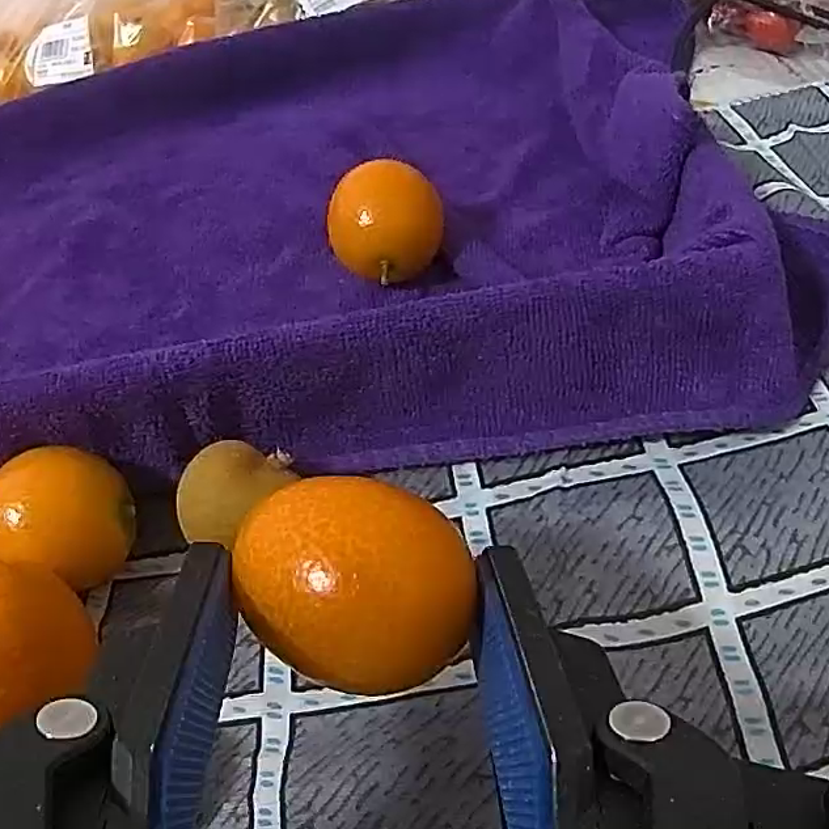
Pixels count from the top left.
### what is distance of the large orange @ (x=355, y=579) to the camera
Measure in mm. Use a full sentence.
Measured from the camera, the large orange @ (x=355, y=579) is 101 mm away.

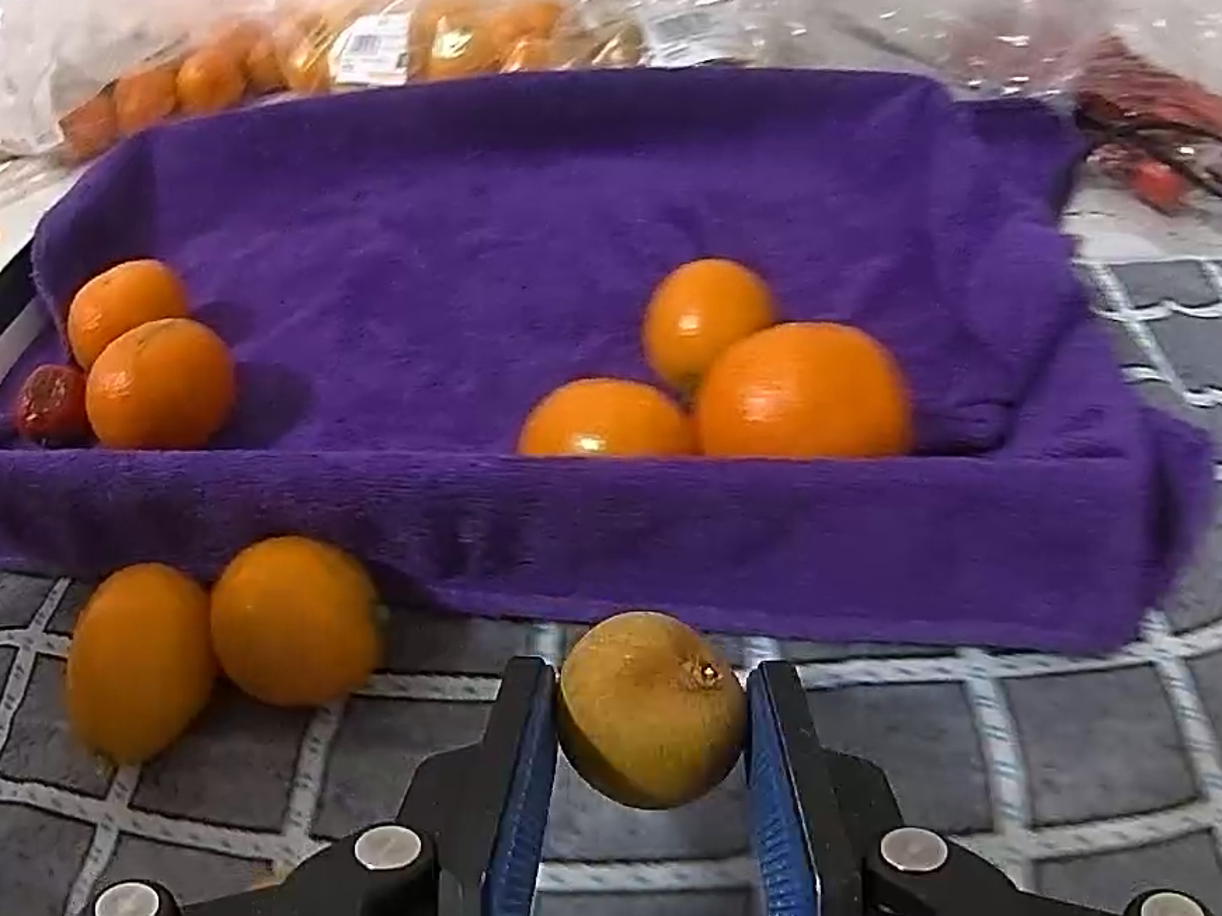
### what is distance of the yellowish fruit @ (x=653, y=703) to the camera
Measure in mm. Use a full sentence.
Measured from the camera, the yellowish fruit @ (x=653, y=703) is 105 mm away.

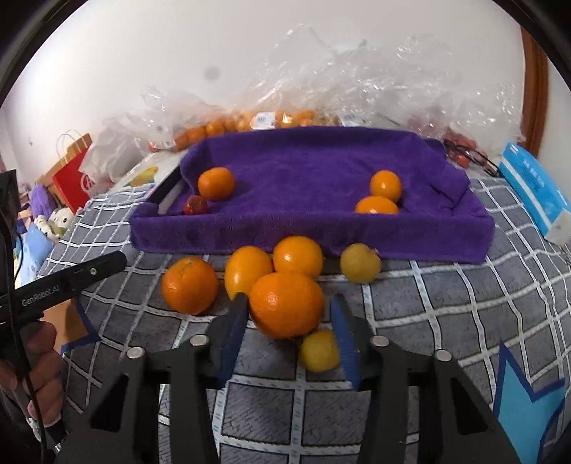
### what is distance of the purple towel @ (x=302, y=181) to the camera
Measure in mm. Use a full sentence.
Measured from the camera, the purple towel @ (x=302, y=181) is 237 mm away.

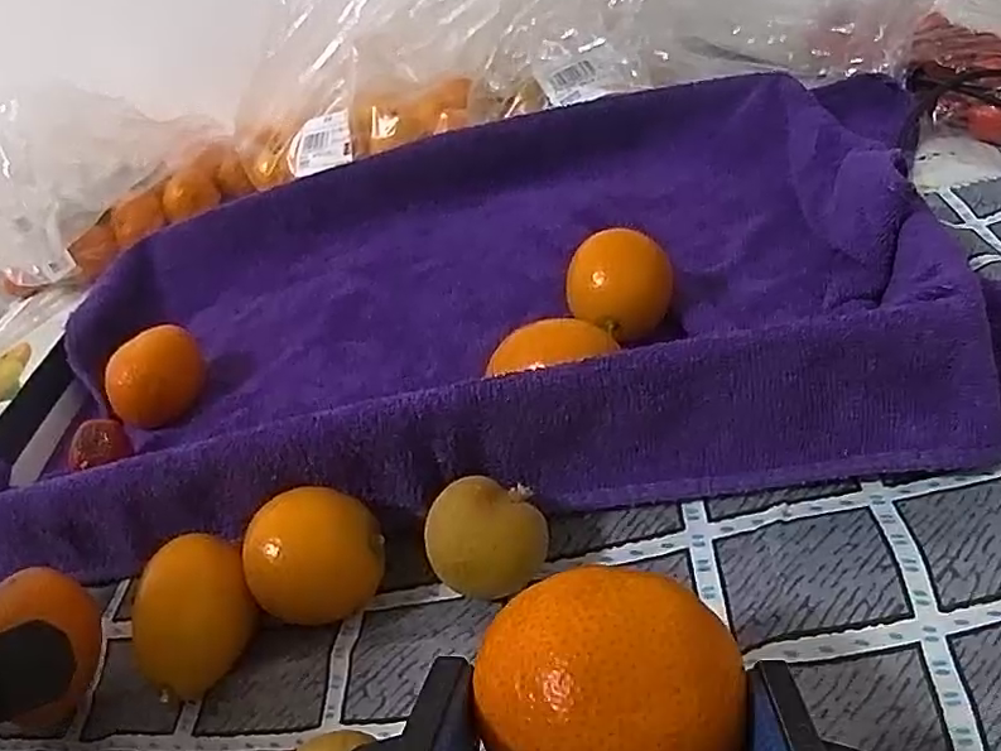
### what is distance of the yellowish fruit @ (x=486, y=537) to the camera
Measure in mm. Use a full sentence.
Measured from the camera, the yellowish fruit @ (x=486, y=537) is 162 mm away.

